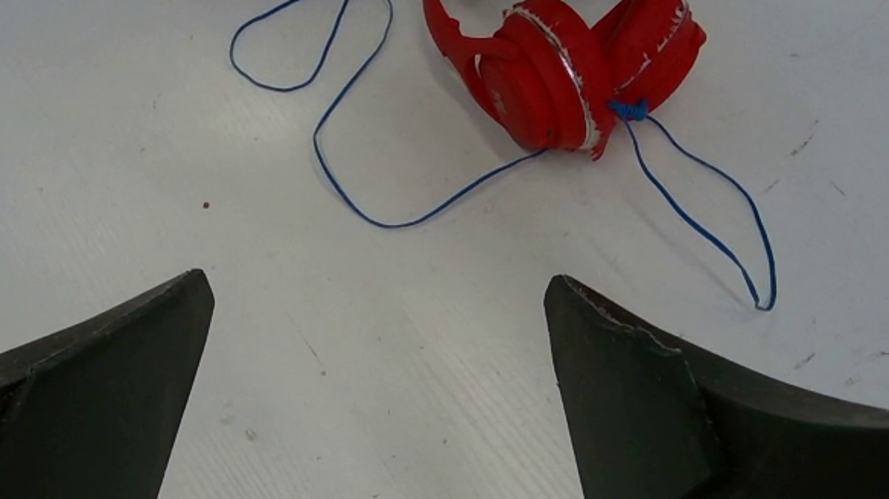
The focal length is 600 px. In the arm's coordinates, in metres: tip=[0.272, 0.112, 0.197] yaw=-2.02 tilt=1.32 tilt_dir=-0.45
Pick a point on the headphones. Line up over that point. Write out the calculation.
Headphones: at (548, 76)
Where the gripper would land: (392, 398)
Error right in the picture: about 0.080 m
Error up in the picture: about 0.150 m
Picture right, in the arm's axes = (cos(yaw), sin(yaw)) = (cos(-2.02), sin(-2.02)) = (-0.434, -0.901)
Picture up, in the arm's axes = (-sin(yaw), cos(yaw)) = (0.901, -0.434)
Move = error right * picture right + error up * picture up = 0.080 * (-0.434, -0.901) + 0.150 * (0.901, -0.434) = (0.100, -0.137) m
Target = tip + move = (0.272, 0.112) + (0.100, -0.137) = (0.372, -0.025) m
Length of the move = sqrt(0.100^2 + (-0.137)^2) = 0.170 m
Already lined up (within 0.02 m)? 0.170 >= 0.02, so no
